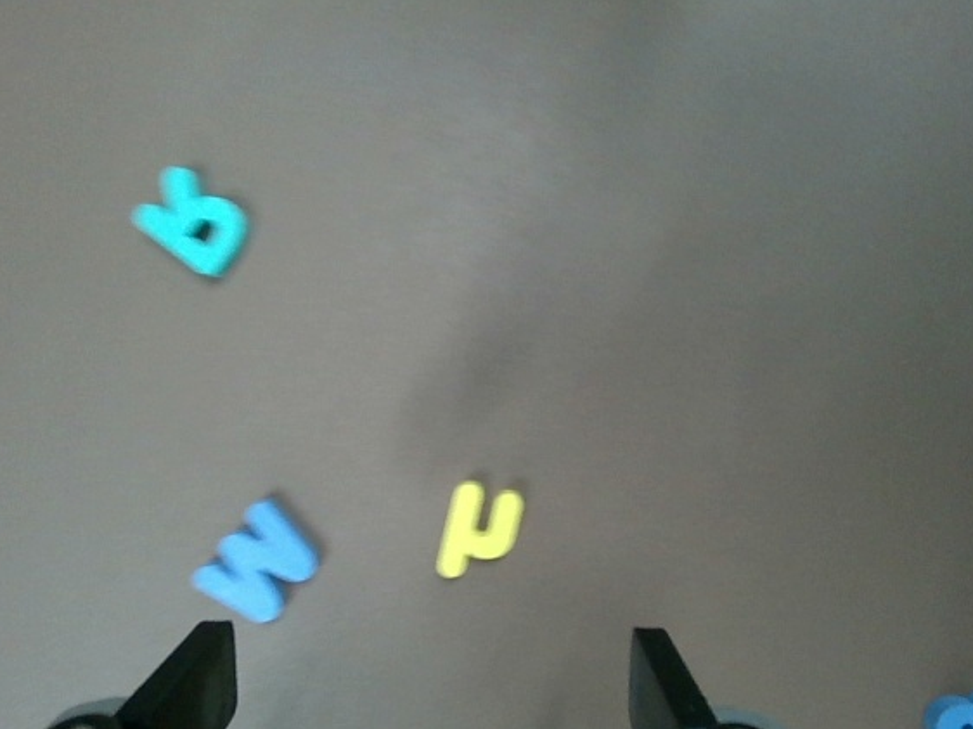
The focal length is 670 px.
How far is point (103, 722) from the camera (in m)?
0.11
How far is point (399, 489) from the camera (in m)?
0.24
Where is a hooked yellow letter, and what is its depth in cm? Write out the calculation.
Position in the image: (464, 541)
Opposite edges: (444, 526), (515, 542)
Apparent size = √((515 − 444)² + (542 − 526)²) = 73 px
True size ≈ 2.6 cm
Distance = focal length × true size ÷ apparent size = 670 × 2.6 ÷ 73 = 23.9 cm
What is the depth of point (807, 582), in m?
0.24
